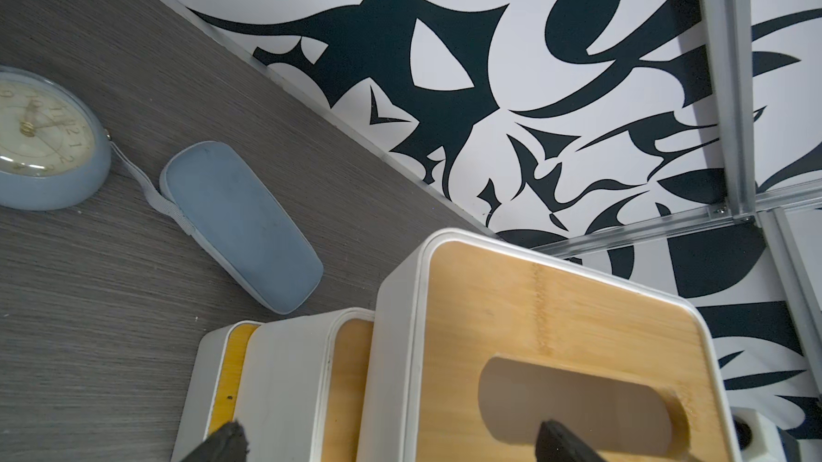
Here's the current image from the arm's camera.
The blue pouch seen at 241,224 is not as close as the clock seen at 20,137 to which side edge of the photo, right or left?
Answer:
left
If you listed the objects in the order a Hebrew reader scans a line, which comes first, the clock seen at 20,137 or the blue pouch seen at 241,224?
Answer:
the blue pouch
